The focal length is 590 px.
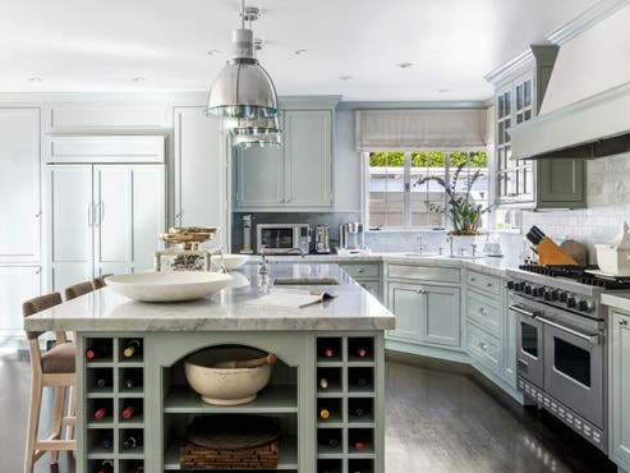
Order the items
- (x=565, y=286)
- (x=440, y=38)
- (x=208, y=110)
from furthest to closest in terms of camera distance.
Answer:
(x=440, y=38), (x=565, y=286), (x=208, y=110)

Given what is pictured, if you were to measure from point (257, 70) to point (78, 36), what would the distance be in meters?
1.90

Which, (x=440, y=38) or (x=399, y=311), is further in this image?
(x=399, y=311)

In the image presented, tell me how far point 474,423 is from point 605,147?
191 cm

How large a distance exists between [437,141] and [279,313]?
4.59 metres

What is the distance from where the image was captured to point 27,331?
2461mm

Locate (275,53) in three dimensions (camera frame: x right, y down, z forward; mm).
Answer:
(-302, -1373, 4427)

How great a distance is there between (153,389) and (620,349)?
2.20 metres

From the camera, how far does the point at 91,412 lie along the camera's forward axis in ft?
7.23

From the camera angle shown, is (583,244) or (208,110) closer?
(208,110)

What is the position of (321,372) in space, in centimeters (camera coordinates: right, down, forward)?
(2, 52, 229)

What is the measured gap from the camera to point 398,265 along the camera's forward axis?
18.3ft

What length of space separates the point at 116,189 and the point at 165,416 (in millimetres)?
3709

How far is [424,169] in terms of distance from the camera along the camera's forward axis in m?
6.52

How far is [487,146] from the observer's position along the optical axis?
6390 millimetres

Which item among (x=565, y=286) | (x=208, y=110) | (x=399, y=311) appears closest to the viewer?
(x=208, y=110)

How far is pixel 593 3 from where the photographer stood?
354 centimetres

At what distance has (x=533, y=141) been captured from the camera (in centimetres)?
400

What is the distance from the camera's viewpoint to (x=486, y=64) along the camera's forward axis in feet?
16.2

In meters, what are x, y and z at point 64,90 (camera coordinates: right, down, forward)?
(-2.38, -1.39, 5.43)

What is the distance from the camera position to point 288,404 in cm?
227

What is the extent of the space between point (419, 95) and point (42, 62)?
11.6 feet
